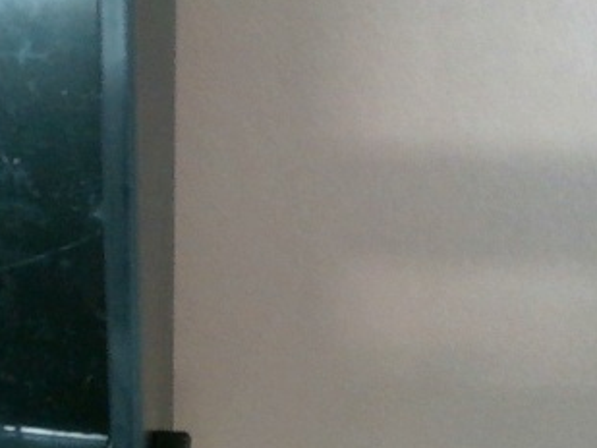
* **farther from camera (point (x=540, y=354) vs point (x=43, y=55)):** point (x=540, y=354)
